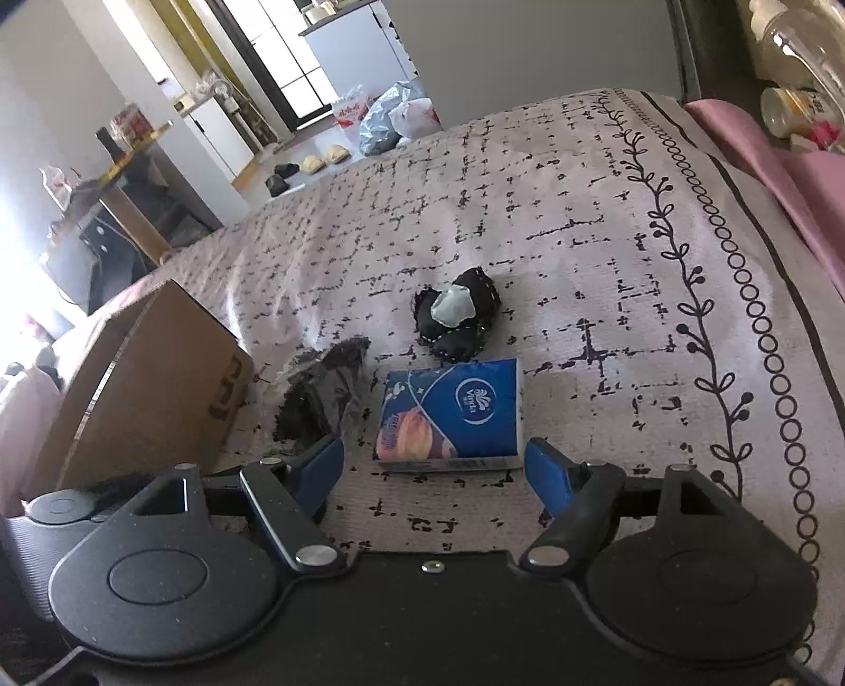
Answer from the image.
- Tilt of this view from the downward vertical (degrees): 46 deg
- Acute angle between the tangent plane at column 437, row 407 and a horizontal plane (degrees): 4 deg
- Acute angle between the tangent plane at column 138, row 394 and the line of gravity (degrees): 3 deg
